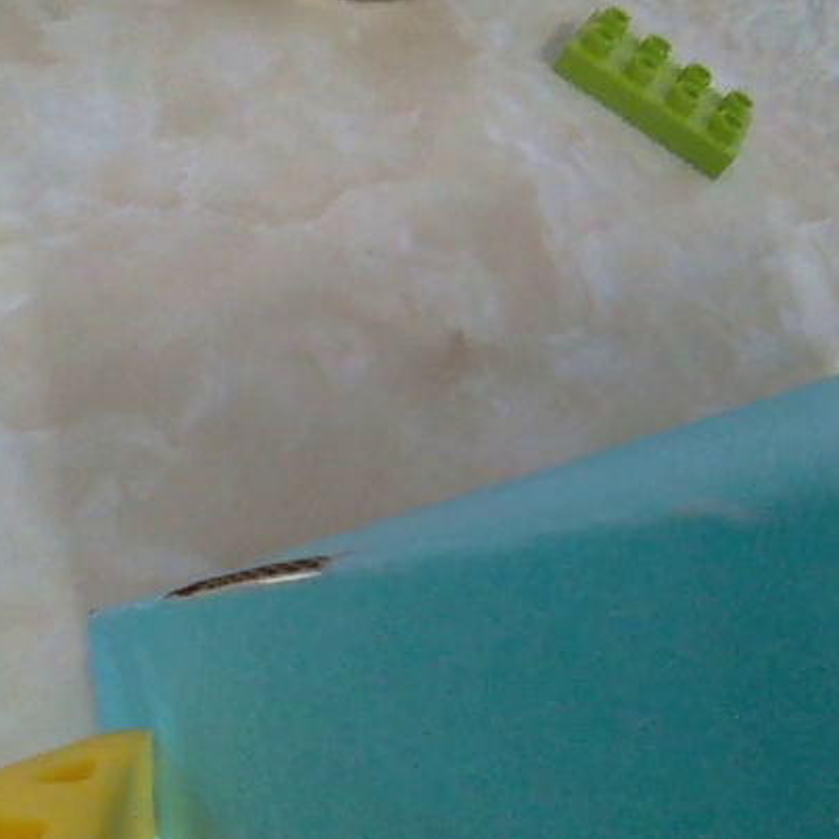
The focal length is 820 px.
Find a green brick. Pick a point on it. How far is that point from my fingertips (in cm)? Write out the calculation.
Where the fingertips would meet: at (314, 774), depth ~ 9.4 cm
Green brick: at (620, 69), depth ~ 25.6 cm
Forward = object depth - fingertip depth = 25.6 - 9.4 = 16.2 cm
Right of the fingertips ~ 9.8 cm
Down from the fingertips ~ -16.2 cm
Distance = sqrt(forward**2 + right**2 + down**2) = sqrt(16.2**2 + 9.8**2 + (-16.2)**2) = 24.9 cm
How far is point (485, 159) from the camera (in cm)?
22.6
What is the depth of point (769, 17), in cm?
33.7
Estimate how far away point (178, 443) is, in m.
0.15
